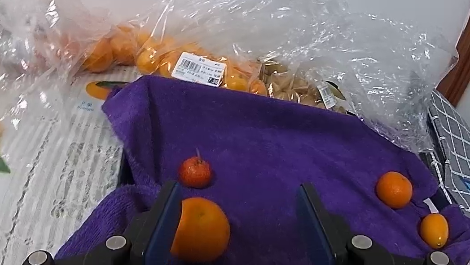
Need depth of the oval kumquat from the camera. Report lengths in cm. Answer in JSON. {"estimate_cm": 20.5}
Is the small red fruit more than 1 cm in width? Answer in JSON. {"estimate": true}
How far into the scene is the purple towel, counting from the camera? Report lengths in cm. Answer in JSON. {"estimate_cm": 26.8}
